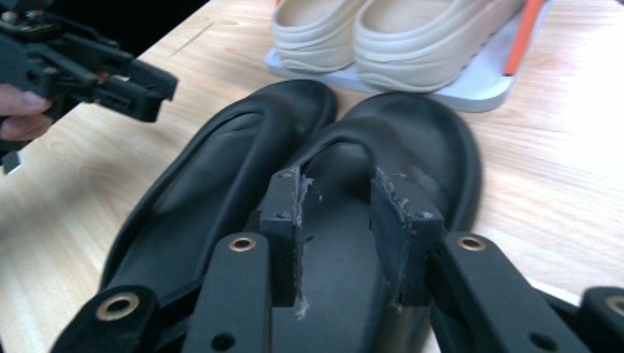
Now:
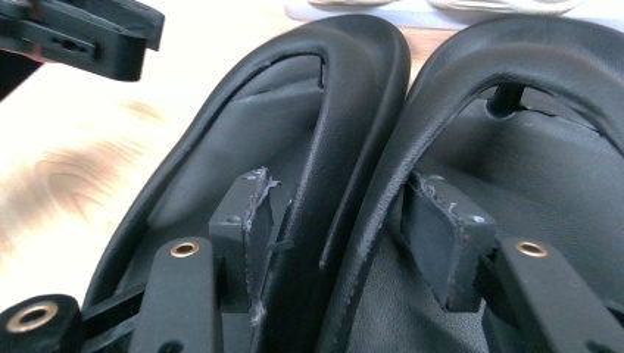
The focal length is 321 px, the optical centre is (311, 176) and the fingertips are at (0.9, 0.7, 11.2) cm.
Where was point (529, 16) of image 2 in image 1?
[406, 94]
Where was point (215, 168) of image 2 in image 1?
[199, 178]
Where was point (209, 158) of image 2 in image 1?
[195, 171]
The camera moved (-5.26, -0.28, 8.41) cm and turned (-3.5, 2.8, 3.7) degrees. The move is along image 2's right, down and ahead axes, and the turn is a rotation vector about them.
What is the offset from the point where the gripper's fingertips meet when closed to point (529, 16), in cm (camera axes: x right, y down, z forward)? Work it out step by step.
Match in image 1: (406, 94)
Lens distortion: small
With the camera's turn undone = (406, 94) rotated by (3.5, -2.8, -3.7) degrees = (385, 68)
Shift in x = 385 − 529 = -144 px
Pixels from centre = 385 − 311 = 74 px
Depth = (focal length × move right − pixels from centre × move ahead) ÷ shift = (321 × (-5.26) − 74 × 8.41) ÷ (-144) = (-1688.46 − 622.34) ÷ (-144) = -2310.8 ÷ (-144) = 16.0 cm
Right of the camera = (x − centre x) × depth ÷ focal length = (529 − 311) × 16.0 ÷ 321 = 10.9 cm
Down from the camera = (y − centre y) × depth ÷ focal length = (16 − 176) × 16.0 ÷ 321 = -8.0 cm
From the fingertips = (right, down, depth) − fingertips = (10.9, -8.0, 16.0) − (0.9, 0.7, 11.2) = (10.0, -8.7, 4.8) cm
Would the fingertips close on that exact spot? no
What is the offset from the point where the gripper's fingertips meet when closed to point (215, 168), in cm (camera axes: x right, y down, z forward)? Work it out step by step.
Match in image 1: (199, 178)
Lens distortion: small
With the camera's turn undone = (199, 178) rotated by (3.5, -2.8, -3.7) degrees = (181, 166)
Shift in x = 181 − 215 = -34 px
Pixels from centre = 181 − 311 = -130 px
Depth = (focal length × move right − pixels from centre × move ahead) ÷ shift = (321 × (-5.26) − (-130) × 8.41) ÷ (-34) = (-1688.46 − (-1093.3)) ÷ (-34) = -595.16 ÷ (-34) = 17.5 cm
Right of the camera = (x − centre x) × depth ÷ focal length = (215 − 311) × 17.5 ÷ 321 = -5.2 cm
Down from the camera = (y − centre y) × depth ÷ focal length = (168 − 176) × 17.5 ÷ 321 = -0.4 cm
From the fingertips = (right, down, depth) − fingertips = (-5.2, -0.4, 17.5) − (0.9, 0.7, 11.2) = (-6.1, -1.1, 6.3) cm
Would the fingertips close on that exact spot? no
